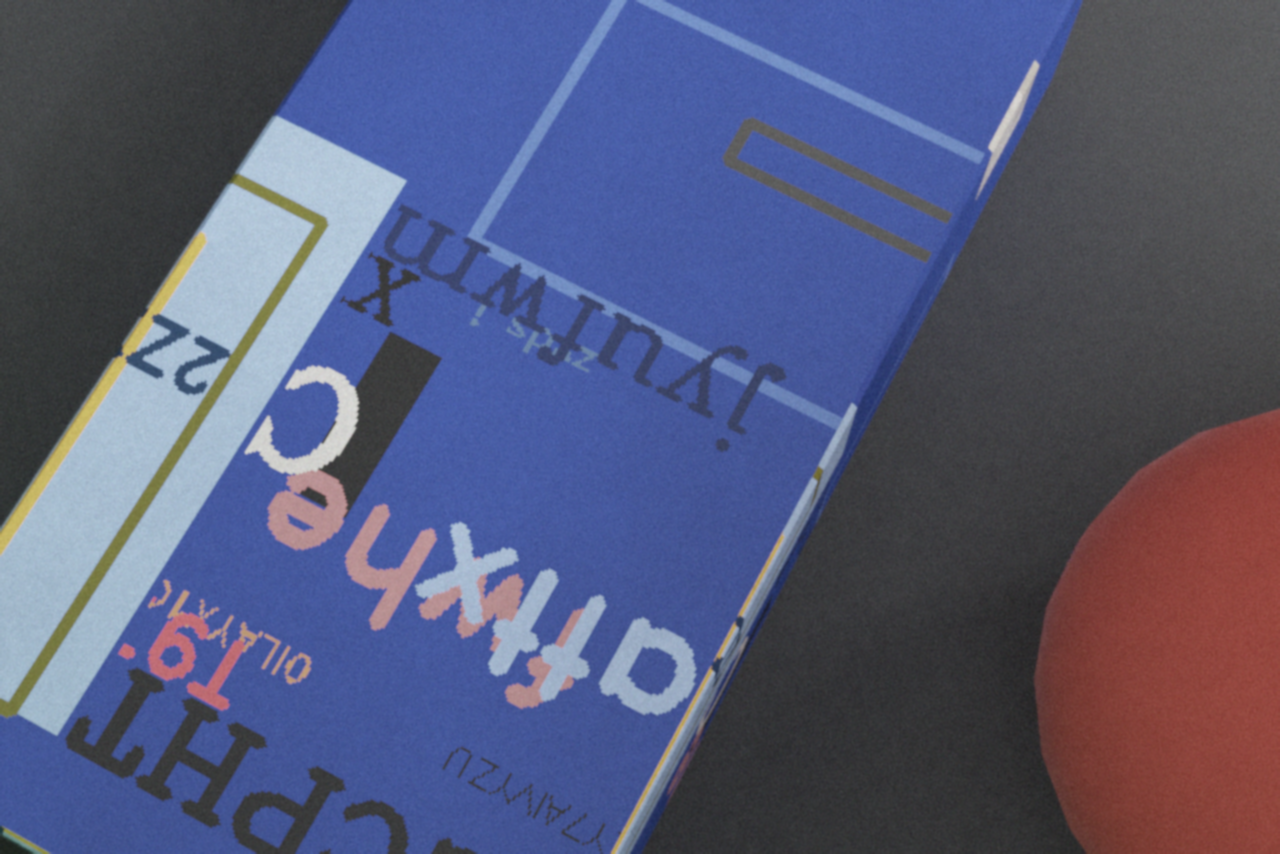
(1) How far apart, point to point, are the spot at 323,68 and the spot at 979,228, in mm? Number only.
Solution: 103
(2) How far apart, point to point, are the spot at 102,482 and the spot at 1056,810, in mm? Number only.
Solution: 136
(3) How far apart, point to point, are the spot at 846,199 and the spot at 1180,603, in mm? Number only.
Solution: 71
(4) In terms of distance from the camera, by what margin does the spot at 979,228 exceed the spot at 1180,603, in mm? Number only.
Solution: 81
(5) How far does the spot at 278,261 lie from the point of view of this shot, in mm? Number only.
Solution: 285
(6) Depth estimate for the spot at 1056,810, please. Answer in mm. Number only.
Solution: 304
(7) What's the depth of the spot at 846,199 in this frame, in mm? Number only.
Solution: 289
